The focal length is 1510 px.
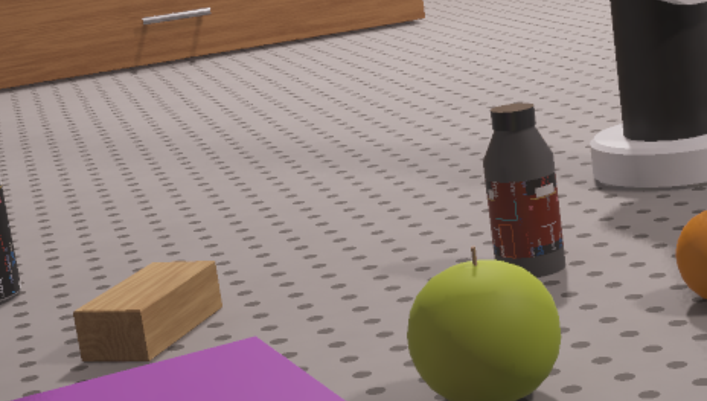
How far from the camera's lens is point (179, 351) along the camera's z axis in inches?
38.55

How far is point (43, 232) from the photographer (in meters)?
1.373

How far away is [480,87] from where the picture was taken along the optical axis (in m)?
1.812

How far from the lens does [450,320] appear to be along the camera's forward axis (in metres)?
0.777

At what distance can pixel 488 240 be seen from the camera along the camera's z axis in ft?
3.730

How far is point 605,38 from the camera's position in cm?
206.2

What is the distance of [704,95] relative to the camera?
4.000 ft

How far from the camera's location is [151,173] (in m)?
1.576
